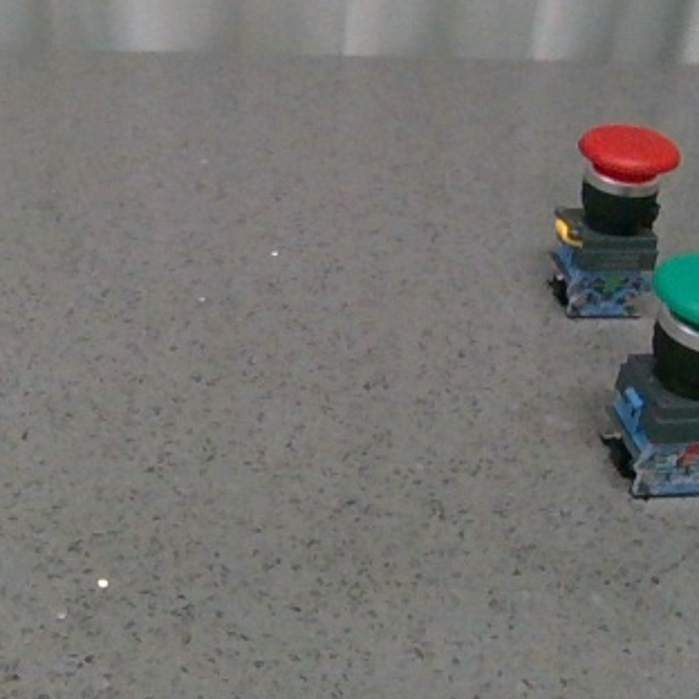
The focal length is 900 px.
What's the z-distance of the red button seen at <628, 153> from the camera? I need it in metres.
That's 0.349 m.

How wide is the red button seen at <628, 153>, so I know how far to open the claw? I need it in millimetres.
Somewhere near 36 mm.

